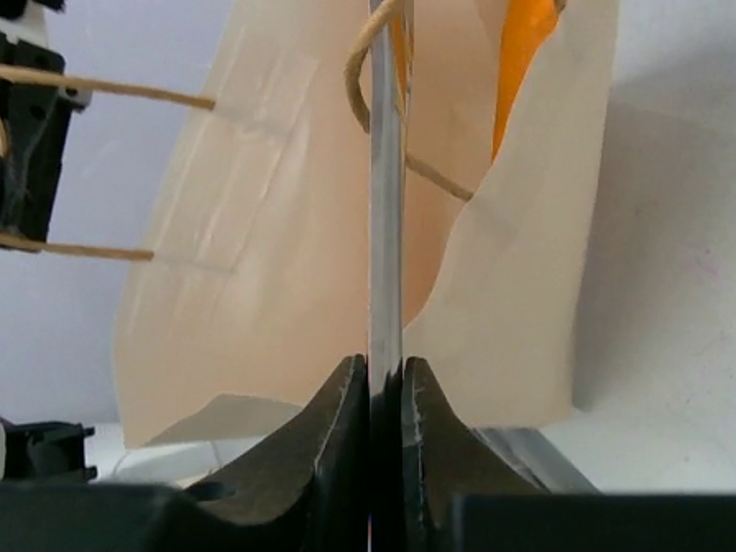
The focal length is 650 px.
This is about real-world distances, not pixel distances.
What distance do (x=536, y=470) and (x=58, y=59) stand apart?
0.46m

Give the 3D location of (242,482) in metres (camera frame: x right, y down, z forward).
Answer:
(-0.015, 0.024, 0.076)

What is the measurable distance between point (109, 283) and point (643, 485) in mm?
691

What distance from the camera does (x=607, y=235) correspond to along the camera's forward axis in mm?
487

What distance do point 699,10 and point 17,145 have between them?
421mm

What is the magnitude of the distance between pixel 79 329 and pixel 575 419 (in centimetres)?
65.6

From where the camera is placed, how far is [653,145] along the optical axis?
452 mm

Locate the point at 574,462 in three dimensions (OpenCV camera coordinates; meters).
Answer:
(0.166, 0.150, 0.503)

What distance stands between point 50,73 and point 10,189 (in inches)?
3.47

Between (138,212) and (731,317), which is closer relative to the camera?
(731,317)

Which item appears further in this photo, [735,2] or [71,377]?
[71,377]

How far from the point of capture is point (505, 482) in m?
0.08

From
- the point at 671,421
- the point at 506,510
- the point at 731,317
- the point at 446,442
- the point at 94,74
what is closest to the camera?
the point at 506,510

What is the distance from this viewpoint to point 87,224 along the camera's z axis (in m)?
0.82

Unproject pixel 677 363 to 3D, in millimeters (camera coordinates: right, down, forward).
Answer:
(212, 60, 423)

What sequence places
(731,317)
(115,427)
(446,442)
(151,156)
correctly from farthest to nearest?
(151,156) → (115,427) → (731,317) → (446,442)

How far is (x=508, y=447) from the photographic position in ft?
1.91

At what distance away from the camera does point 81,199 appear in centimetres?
80.8

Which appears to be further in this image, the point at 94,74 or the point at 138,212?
the point at 138,212

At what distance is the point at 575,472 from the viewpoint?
0.50 meters

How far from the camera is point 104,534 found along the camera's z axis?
0.03 meters

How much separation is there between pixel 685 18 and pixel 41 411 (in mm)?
882

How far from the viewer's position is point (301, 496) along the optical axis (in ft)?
0.23
